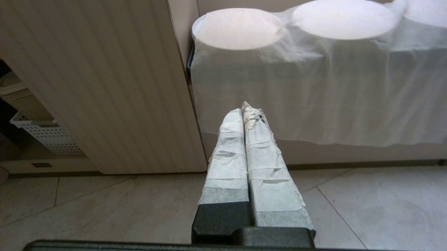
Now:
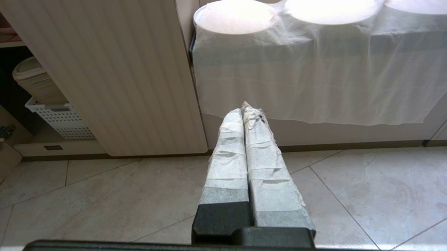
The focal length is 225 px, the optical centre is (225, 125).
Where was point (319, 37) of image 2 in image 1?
[332, 53]
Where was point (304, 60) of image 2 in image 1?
[314, 77]
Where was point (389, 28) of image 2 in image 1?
[409, 43]
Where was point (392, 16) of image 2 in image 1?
[412, 30]
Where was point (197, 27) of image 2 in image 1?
[196, 40]
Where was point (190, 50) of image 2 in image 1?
[187, 66]
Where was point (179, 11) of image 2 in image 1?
[175, 24]
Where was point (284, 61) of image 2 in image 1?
[292, 79]
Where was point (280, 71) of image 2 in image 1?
[287, 90]
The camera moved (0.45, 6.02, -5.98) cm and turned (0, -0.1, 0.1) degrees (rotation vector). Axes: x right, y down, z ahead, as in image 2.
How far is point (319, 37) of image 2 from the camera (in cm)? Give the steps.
In image 1: (332, 53)
Lens distortion: small
Without the rotation = (332, 53) rotated by (0, 0.1, -0.1) degrees = (332, 53)
Parallax in y = 53 - 37 = 16 px
Pixels from centre = 53 - 125 = -72 px
Depth = (focal length · move down - pixels from centre · move ahead) / parallax = (225 · 6.02 - (-72) · (-5.98)) / 16 = (1354.5 - 430.56) / 16 = 923.94 / 16 = 57.7 cm
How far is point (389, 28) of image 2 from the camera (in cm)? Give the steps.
In image 1: (409, 43)
Lens distortion: small
Without the rotation = (409, 43) rotated by (0, 0.1, -0.1) degrees = (410, 43)
Parallax in x = 410 - 389 = 21 px
Pixels from centre = 410 - 225 = 185 px
Depth = (focal length · move right - pixels from centre · move ahead) / parallax = (225 · 0.45 - 185 · (-5.98)) / 21 = (101.25 - (-1106.3)) / 21 = 1207.55 / 21 = 57.5 cm
